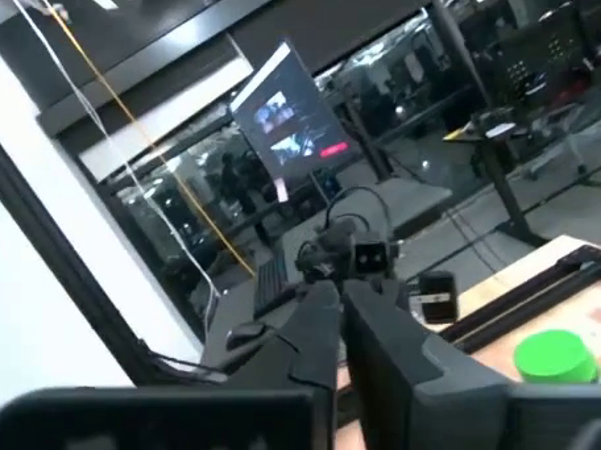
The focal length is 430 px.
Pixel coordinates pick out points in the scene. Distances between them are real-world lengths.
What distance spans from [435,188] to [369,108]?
2.609 meters

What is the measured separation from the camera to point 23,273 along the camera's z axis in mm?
2877

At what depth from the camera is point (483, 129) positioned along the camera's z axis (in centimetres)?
242.6

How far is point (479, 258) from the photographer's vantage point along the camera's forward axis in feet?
8.844

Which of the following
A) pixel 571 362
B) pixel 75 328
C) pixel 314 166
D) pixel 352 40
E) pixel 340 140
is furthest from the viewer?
pixel 352 40

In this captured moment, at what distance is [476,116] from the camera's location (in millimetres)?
2615

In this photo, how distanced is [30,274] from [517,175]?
3723 mm

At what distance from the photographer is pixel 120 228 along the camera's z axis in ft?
11.548

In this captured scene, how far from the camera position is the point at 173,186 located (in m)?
3.519

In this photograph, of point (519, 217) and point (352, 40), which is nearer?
point (519, 217)

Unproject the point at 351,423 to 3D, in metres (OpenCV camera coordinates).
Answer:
(0.082, 0.319, 0.686)

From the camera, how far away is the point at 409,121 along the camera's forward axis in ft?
11.701

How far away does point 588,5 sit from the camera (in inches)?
80.20

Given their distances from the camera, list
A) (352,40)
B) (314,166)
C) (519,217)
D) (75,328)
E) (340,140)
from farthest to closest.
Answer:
1. (352,40)
2. (75,328)
3. (519,217)
4. (314,166)
5. (340,140)

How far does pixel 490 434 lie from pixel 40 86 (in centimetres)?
402.2

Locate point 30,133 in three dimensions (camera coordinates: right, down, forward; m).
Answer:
(-2.070, -0.703, 3.265)

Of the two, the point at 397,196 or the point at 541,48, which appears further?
the point at 541,48

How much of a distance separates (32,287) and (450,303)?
3.121 metres

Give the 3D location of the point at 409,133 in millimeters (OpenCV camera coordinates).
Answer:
(917, -771, 3586)

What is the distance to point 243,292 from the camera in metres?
1.433

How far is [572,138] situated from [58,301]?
3969 millimetres

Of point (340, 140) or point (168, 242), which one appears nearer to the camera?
point (340, 140)

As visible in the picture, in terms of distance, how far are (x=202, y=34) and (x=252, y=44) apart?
1.267 ft
